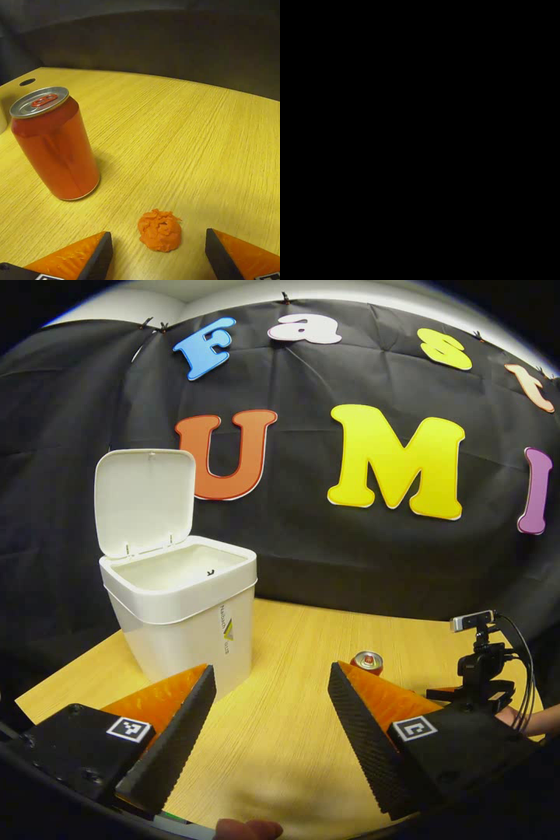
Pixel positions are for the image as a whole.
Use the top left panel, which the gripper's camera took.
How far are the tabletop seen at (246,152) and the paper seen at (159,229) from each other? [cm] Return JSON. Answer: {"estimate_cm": 16}
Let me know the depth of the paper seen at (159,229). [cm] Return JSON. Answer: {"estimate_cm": 14}
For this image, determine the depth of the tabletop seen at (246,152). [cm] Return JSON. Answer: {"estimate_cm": 23}
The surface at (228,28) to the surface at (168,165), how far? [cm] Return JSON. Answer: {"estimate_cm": 29}
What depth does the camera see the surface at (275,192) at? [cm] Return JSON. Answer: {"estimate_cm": 17}
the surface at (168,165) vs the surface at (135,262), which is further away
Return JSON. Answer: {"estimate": "surface at (168,165)"}
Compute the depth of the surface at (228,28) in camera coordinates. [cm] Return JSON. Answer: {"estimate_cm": 27}
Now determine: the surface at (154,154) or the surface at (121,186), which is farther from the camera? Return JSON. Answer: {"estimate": "surface at (154,154)"}
